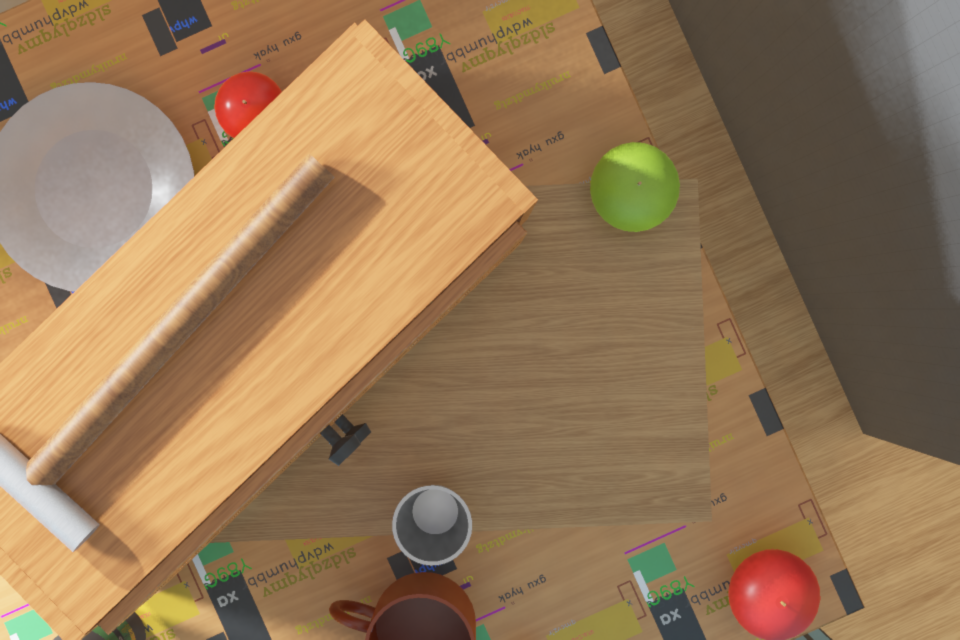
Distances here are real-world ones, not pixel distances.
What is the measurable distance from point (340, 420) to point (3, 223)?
346mm

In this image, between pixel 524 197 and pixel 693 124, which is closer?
pixel 524 197

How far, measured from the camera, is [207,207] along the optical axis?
114.9cm

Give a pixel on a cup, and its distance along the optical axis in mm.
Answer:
(432, 525), 1398 mm

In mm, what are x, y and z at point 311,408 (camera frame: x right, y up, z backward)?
(-122, -64, -1150)

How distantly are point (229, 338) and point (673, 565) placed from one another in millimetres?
479

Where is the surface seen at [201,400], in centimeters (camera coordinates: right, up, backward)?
(-20.1, -5.8, -115.0)

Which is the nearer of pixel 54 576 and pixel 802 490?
pixel 54 576

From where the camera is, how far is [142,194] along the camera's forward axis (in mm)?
1396

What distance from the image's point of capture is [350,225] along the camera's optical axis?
3.768 feet

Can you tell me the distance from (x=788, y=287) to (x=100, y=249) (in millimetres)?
1184

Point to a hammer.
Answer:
(148, 360)

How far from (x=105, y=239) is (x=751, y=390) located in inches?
22.95

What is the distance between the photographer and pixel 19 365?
1149 mm

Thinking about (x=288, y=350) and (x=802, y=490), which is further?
(x=802, y=490)

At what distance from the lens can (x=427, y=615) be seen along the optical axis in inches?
55.13

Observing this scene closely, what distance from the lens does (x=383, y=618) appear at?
4.594ft

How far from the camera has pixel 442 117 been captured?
1148mm

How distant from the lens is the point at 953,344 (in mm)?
1636
